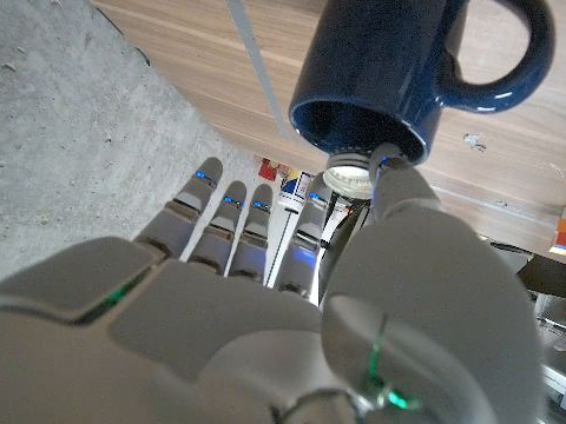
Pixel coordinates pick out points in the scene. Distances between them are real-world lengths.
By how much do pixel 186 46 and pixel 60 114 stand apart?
0.602 feet

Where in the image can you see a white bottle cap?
(348, 178)

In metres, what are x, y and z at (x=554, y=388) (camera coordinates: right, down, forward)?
(1.981, 1.187, 1.785)

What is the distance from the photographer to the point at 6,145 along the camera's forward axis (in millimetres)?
313

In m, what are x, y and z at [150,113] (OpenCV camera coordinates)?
(-0.245, -0.168, 0.501)

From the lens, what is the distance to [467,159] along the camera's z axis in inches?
13.72

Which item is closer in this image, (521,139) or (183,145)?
(521,139)

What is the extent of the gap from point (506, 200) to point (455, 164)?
0.480 feet

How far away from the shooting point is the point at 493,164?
1.087ft

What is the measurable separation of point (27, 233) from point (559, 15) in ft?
1.839

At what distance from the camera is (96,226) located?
46.2cm

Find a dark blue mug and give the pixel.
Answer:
(418, 71)

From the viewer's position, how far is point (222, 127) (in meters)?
0.668

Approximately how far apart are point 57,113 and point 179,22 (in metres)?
0.195

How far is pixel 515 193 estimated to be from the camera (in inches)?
15.21

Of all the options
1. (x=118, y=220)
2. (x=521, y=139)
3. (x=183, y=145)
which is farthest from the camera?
(x=183, y=145)

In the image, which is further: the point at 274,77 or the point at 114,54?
the point at 114,54

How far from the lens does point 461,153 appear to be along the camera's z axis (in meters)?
0.339

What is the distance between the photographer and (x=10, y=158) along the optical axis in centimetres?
32.0
